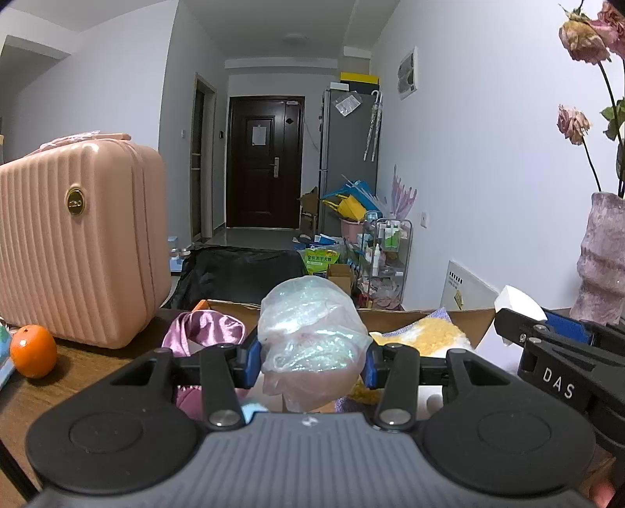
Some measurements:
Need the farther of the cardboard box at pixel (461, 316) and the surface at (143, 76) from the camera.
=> the surface at (143, 76)
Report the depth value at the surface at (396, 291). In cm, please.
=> approx. 194.4 cm
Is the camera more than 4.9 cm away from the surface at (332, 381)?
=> yep
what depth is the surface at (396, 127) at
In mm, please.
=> approx. 2101 mm
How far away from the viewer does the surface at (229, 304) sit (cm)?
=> approx. 28.0 cm
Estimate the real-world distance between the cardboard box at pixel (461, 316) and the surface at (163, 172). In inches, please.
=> approx. 15.5 in
